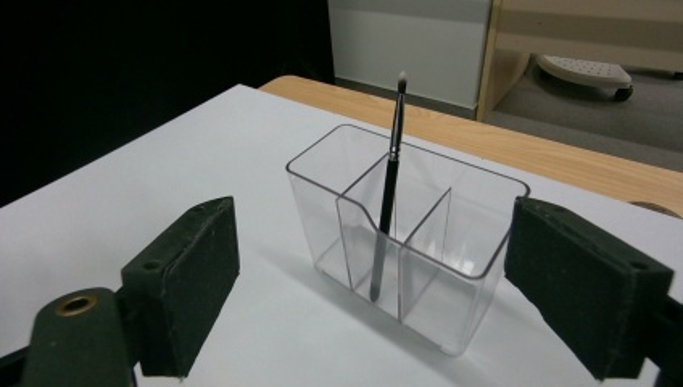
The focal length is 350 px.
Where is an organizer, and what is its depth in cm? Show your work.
Position in the image: (445, 242)
Opposite edges: (366, 299), (418, 148)
Apparent span = √((418 - 366)² + (299 - 148)²) = 160 px
Physical span ≈ 11.0 cm
Depth = focal length · physical span / apparent span = 350 · 11.0 / 160 = 24.1 cm
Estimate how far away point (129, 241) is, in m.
0.328
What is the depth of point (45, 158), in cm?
105.1
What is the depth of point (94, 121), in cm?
111.9
